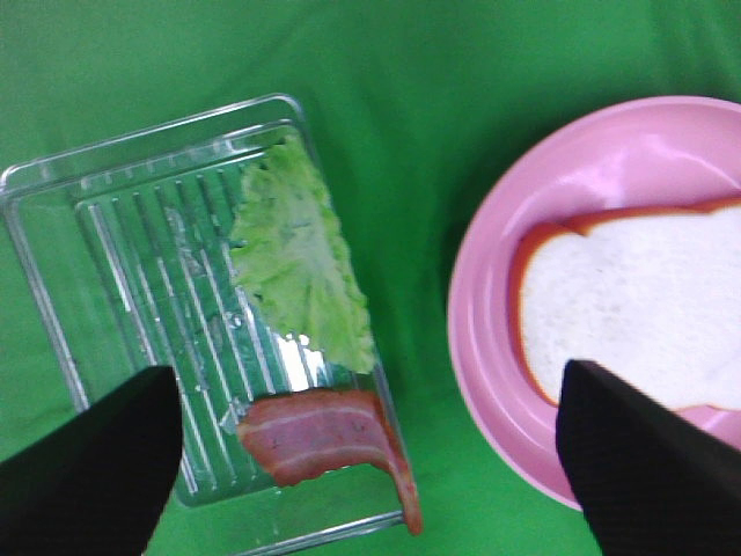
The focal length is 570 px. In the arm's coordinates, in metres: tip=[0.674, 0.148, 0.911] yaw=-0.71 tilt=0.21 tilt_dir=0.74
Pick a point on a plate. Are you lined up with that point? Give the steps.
Plate: pixel (660, 150)
Spot straight below the gripper: (354, 275)
Offset right in the image ≈ 0.152 m
Offset up in the image ≈ 0.058 m
Image right, in the arm's axes = (cos(yaw), sin(yaw)) = (cos(-0.71), sin(-0.71)) = (0.758, -0.652)
Image up, in the arm's axes = (-sin(yaw), cos(yaw)) = (0.652, 0.758)
Move = offset right * image right + offset up * image up = 0.152 * (0.758, -0.652) + 0.058 * (0.652, 0.758) = (0.153, -0.055) m
New position = tip + move = (0.674, 0.148) + (0.153, -0.055) = (0.827, 0.093) m
Distance to move = sqrt(0.153^2 + (-0.055)^2) = 0.163 m
Lined up (within 0.02 m)? 0.163 >= 0.02, so no
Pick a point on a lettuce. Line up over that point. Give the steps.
Lettuce: pixel (292, 254)
Spot straight below the gripper: (354, 275)
Offset right in the image ≈ -0.032 m
Offset up in the image ≈ 0.002 m
Image right, in the arm's axes = (cos(yaw), sin(yaw)) = (cos(-0.71), sin(-0.71)) = (0.758, -0.652)
Image up, in the arm's axes = (-sin(yaw), cos(yaw)) = (0.652, 0.758)
Move = offset right * image right + offset up * image up = -0.032 * (0.758, -0.652) + 0.002 * (0.652, 0.758) = (-0.023, 0.022) m
New position = tip + move = (0.674, 0.148) + (-0.023, 0.022) = (0.651, 0.170) m
Distance to move = sqrt((-0.023)^2 + 0.022^2) = 0.032 m
Lined up before moving (within 0.02 m)? 0.032 >= 0.02, so no
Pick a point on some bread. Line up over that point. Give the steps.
Bread: pixel (631, 290)
Spot straight below the gripper: (354, 275)
Offset right in the image ≈ 0.134 m
Offset up in the image ≈ -0.009 m
Image right, in the arm's axes = (cos(yaw), sin(yaw)) = (cos(-0.71), sin(-0.71)) = (0.758, -0.652)
Image up, in the arm's axes = (-sin(yaw), cos(yaw)) = (0.652, 0.758)
Move = offset right * image right + offset up * image up = 0.134 * (0.758, -0.652) + (-0.009) * (0.652, 0.758) = (0.096, -0.094) m
New position = tip + move = (0.674, 0.148) + (0.096, -0.094) = (0.770, 0.054) m
Distance to move = sqrt(0.096^2 + (-0.094)^2) = 0.134 m
Lined up before moving (within 0.02 m)? 0.134 >= 0.02, so no
